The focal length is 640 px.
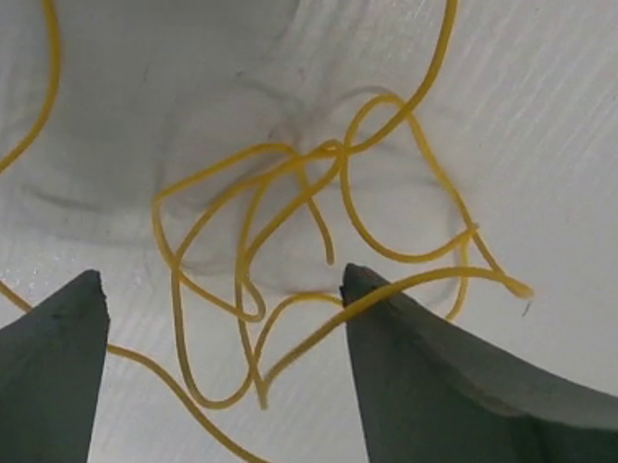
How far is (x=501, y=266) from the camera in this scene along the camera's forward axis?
0.637 ft

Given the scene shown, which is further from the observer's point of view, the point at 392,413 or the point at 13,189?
the point at 13,189

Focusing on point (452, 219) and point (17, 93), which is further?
point (452, 219)

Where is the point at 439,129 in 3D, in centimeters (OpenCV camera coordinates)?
(3.2, -2.6, 16.4)

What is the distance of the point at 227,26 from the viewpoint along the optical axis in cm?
13.7

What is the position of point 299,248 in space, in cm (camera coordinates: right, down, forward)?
(-0.3, 0.5, 17.4)

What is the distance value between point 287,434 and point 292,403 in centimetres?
1.5

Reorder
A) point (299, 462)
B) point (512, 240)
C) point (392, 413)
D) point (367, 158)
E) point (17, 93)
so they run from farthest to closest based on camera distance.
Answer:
point (299, 462) → point (512, 240) → point (367, 158) → point (17, 93) → point (392, 413)

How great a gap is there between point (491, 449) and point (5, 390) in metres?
0.058

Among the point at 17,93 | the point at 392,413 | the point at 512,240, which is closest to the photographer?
the point at 392,413

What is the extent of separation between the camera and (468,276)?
193mm

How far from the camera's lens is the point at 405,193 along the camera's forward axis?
17.2cm

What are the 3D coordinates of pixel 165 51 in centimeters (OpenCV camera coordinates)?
(-3.2, -4.0, 13.7)

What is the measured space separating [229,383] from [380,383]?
8.9cm

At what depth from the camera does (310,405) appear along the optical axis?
20.8cm

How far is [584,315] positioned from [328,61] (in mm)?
124

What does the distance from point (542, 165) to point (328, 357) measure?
82mm

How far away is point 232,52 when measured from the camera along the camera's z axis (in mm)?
141

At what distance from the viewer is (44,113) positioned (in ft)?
0.451

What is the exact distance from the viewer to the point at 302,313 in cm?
18.7

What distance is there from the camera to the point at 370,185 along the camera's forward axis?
16.8 centimetres

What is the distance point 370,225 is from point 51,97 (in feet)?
0.291
